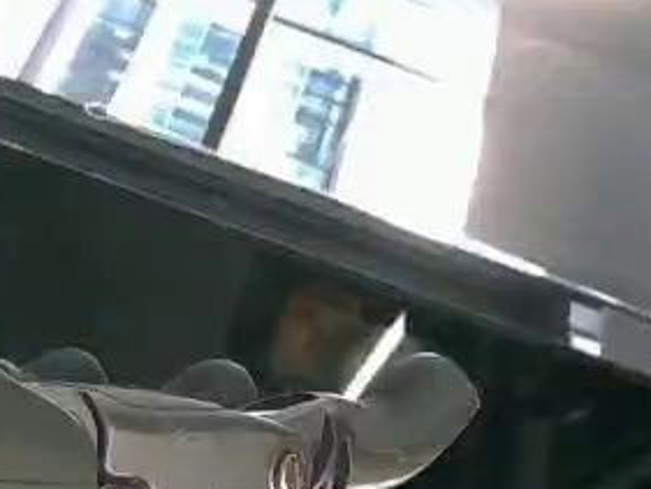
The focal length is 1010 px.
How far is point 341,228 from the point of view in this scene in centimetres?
303.5

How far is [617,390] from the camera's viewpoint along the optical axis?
16.75 inches

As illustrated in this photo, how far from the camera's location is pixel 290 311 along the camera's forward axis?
0.400 meters

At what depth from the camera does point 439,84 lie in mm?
3510

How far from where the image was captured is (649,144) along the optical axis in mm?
3335

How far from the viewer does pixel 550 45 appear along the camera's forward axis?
11.400 feet

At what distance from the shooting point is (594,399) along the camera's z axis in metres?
0.420

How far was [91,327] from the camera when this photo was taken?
0.372m

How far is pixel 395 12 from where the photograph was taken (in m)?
3.619
